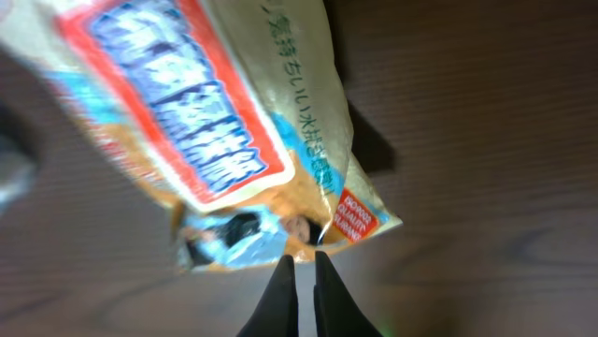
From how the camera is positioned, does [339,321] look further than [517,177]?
No

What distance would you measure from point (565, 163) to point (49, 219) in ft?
1.064

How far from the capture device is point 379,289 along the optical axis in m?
0.244

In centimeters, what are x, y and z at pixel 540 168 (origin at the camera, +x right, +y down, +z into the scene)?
(15.5, 0.1, 19.0)

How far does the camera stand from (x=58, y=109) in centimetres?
15.1

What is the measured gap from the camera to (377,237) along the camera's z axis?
0.695 ft

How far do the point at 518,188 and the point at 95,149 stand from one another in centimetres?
25.8

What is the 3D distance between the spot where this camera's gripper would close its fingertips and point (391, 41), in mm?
116

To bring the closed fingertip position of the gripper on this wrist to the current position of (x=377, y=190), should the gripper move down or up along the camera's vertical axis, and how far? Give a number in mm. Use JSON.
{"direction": "up", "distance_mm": 20}

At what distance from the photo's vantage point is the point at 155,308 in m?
0.239

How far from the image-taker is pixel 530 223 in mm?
215

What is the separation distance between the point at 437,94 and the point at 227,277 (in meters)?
0.185

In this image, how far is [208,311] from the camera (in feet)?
0.801

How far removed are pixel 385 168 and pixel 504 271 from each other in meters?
0.154

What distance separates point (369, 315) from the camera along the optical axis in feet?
0.859

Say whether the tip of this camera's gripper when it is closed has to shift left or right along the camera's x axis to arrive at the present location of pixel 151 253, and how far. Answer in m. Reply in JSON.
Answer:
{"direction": "left", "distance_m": 0.099}

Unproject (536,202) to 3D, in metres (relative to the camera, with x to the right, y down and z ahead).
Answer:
(0.164, 0.024, 0.205)

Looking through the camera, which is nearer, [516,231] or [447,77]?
[447,77]

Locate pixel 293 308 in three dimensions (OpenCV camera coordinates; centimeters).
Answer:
(0.0, 2.8, 6.1)

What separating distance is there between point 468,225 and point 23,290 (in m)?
0.322

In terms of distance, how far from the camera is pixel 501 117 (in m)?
0.169

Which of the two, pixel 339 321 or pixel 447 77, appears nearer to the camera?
pixel 339 321

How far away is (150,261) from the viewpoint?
21.1cm

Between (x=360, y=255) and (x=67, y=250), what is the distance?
20.1cm

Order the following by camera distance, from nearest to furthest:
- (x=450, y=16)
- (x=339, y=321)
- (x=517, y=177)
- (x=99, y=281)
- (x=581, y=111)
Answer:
(x=339, y=321) < (x=450, y=16) < (x=581, y=111) < (x=517, y=177) < (x=99, y=281)

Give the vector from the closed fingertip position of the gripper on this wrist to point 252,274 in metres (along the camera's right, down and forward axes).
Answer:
(-0.032, 0.045, 0.129)

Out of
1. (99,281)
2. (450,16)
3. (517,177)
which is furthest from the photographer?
(99,281)
